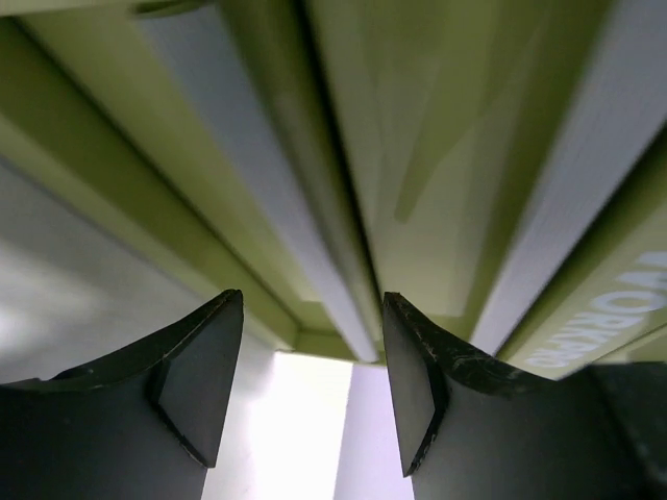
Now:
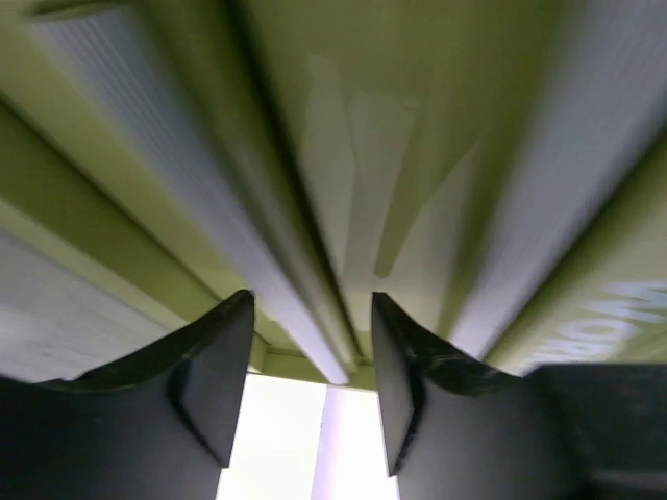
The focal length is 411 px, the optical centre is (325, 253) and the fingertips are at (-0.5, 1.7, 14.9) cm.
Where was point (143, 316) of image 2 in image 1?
[186, 290]
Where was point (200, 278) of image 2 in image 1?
[245, 257]
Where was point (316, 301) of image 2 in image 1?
[353, 279]
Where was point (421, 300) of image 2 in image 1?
[454, 275]
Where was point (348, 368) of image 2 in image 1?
[378, 346]
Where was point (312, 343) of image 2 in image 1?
[346, 320]
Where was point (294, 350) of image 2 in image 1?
[328, 327]
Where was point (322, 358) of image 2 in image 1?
[355, 335]
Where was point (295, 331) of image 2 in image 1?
[331, 304]
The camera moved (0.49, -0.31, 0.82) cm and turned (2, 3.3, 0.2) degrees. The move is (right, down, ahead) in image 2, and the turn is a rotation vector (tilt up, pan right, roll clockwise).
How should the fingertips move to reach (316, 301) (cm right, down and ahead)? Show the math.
Same point in image 1: (353, 279)
Lens distortion: small
With the camera's turn undone = (353, 279) rotated by (-2, -3.3, -0.2) degrees = (329, 293)
Shift in x = 329 - 316 = 13 px
Pixels from centre = 329 - 325 = 4 px
Depth = (focal length * move right - pixels from centre * move ahead) / shift = (411 * 0.49 - 4 * 0.82) / 13 = (201.39 - 3.28) / 13 = 198.11 / 13 = 15.2 cm
Right of the camera = (x - centre x) * depth / focal length = (316 - 325) * 15.2 / 411 = -0.3 cm
Down from the camera = (y - centre y) * depth / focal length = (301 - 253) * 15.2 / 411 = 1.8 cm
Offset = (right, down, depth) - fingertips = (-0.3, 1.8, 15.2) - (-0.5, 1.7, 14.9) = (0.2, 0.1, 0.3) cm
Would the fingertips close on that exact spot? yes
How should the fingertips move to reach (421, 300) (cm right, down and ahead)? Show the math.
Same point in image 1: (454, 275)
Lens distortion: small
With the camera's turn undone = (454, 275) rotated by (-2, -3.3, -0.2) degrees = (429, 289)
Shift in y = 289 - 300 = -11 px
Pixels from centre = 289 - 253 = 36 px
Depth = (focal length * move down - pixels from centre * move ahead) / shift = (411 * (-0.31) - 36 * 0.82) / (-11) = (-127.41 - 29.52) / (-11) = -156.93 / (-11) = 14.3 cm
Right of the camera = (x - centre x) * depth / focal length = (421 - 325) * 14.3 / 411 = 3.3 cm
Down from the camera = (y - centre y) * depth / focal length = (300 - 253) * 14.3 / 411 = 1.6 cm
Offset = (right, down, depth) - fingertips = (3.3, 1.6, 14.3) - (-0.5, 1.7, 14.9) = (3.8, -0.1, -0.6) cm
Would the fingertips close on that exact spot? maybe
